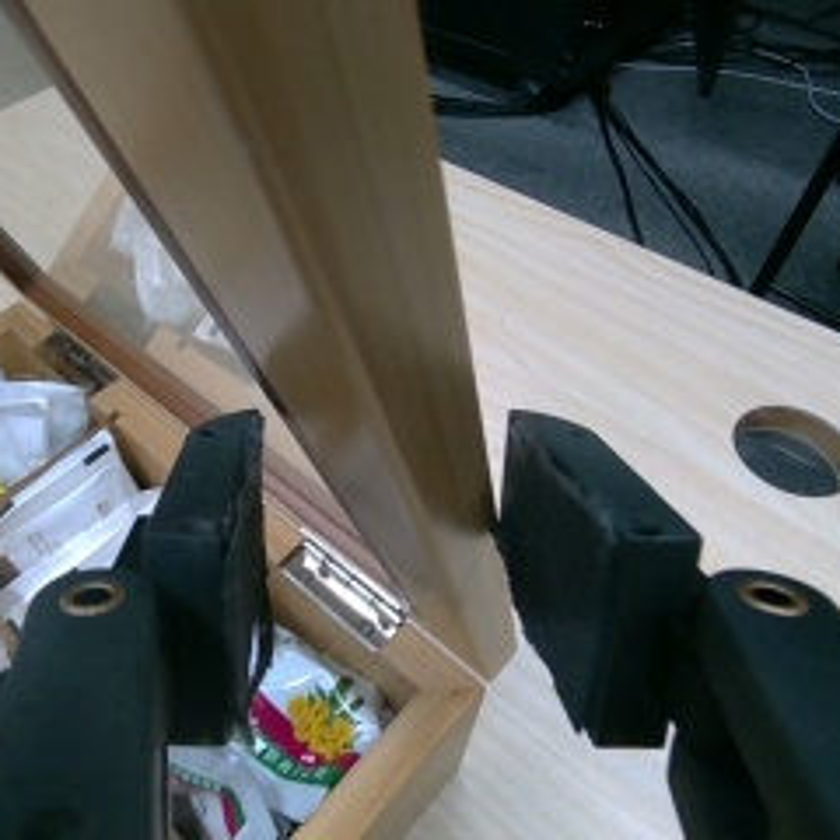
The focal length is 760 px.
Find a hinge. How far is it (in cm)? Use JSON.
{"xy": [320, 568], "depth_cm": 22.2}
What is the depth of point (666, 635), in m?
0.072
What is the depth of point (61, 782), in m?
0.048
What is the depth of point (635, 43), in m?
1.727
